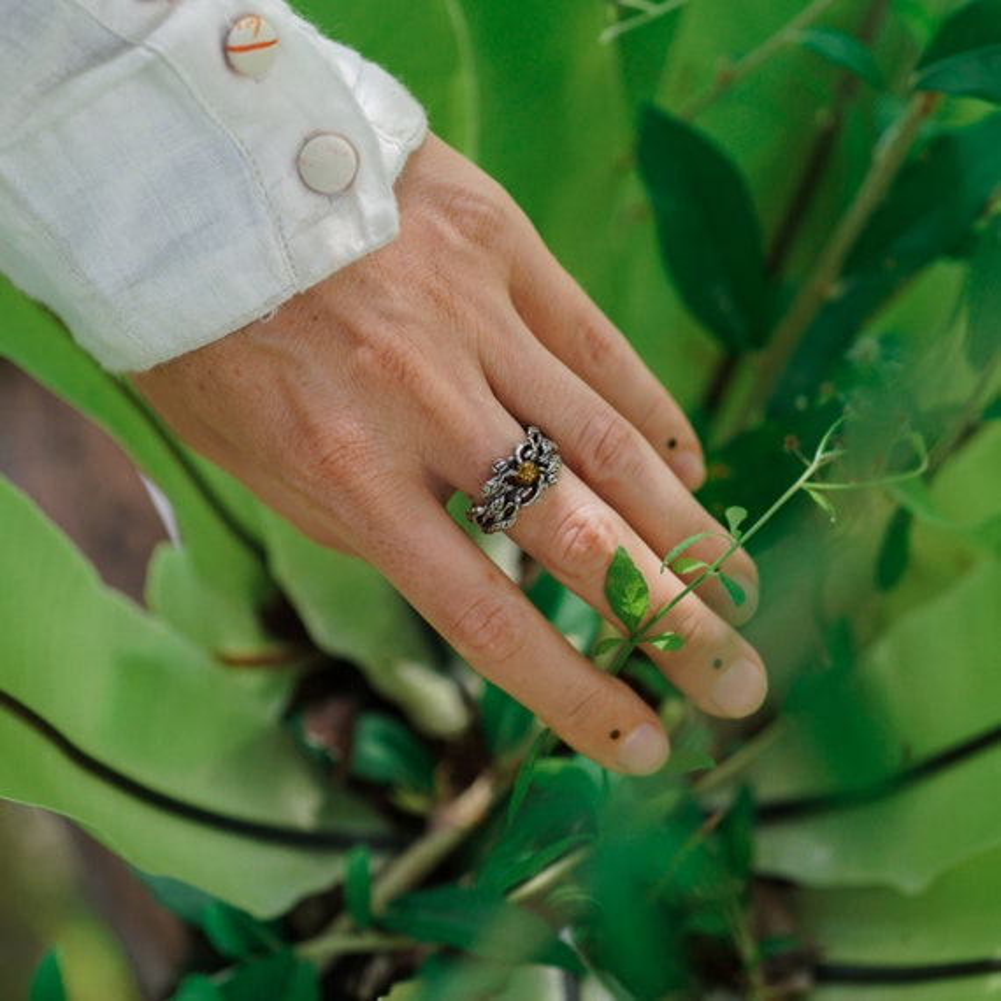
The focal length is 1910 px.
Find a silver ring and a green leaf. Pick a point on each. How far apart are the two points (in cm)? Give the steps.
Silver ring: pixel (517, 482), depth ≈ 36.9 cm
Green leaf: pixel (706, 230), depth ≈ 46.6 cm
Offset across the image ≈ 7.8 cm
Depth offset = 46.6 - 36.9 = 9.7 cm
Distance = sqrt(offset across the image^2 + depth offset^2) = sqrt(7.8^2 + 9.7^2) = 12.4 cm
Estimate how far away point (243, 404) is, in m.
0.374
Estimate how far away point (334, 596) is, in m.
0.496
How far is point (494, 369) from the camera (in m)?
0.380
